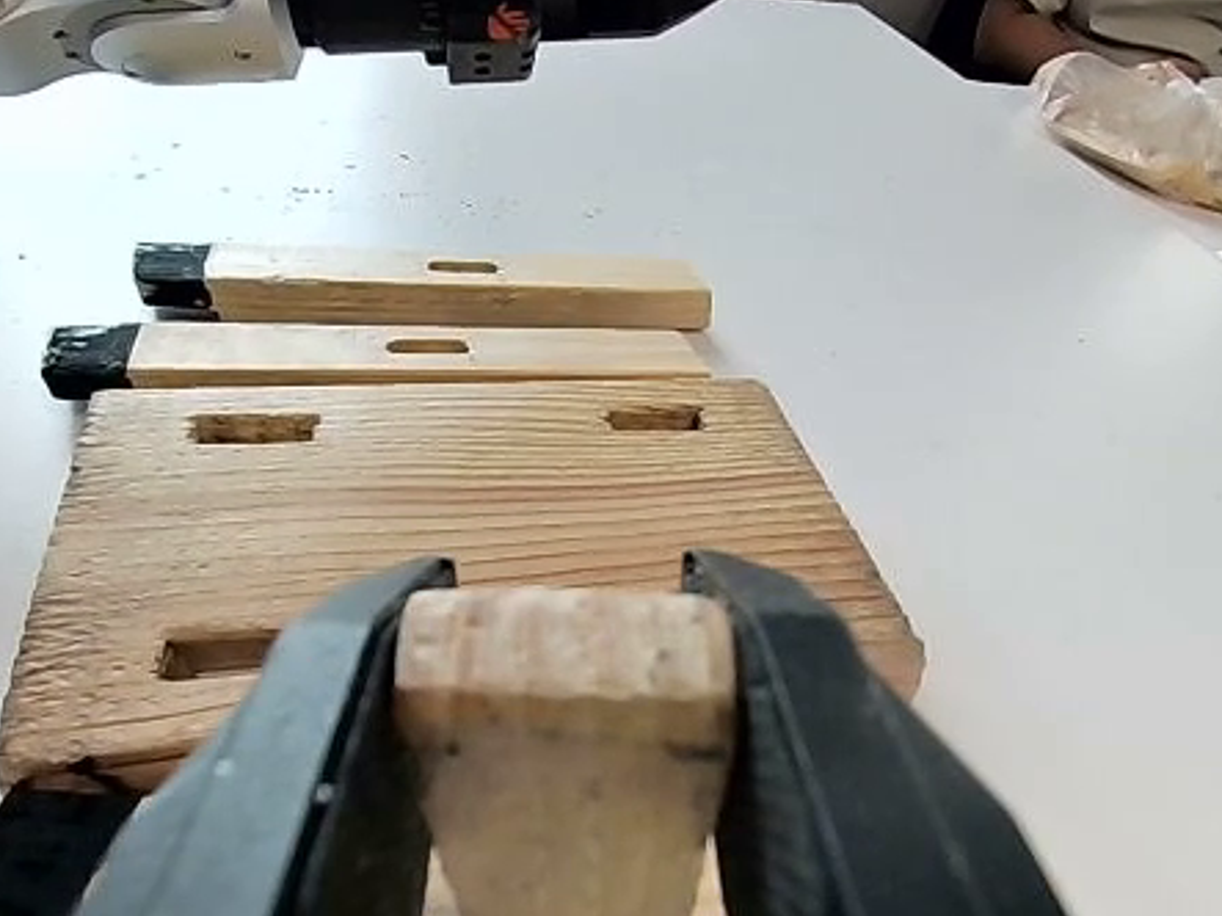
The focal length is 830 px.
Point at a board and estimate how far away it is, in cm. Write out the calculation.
Position in the image: (257, 285)
Edges: (138, 280), (709, 294)
Span in pixels = √((709 − 138)² + (294 − 280)²) = 571 px
Physical span ≈ 23.3 cm
Distance from the camera = focal length × physical span ÷ span in pixels = 830 × 23.3 ÷ 571 = 33.9 cm
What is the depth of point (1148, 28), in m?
1.081
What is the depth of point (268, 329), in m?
0.312
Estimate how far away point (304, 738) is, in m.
0.066
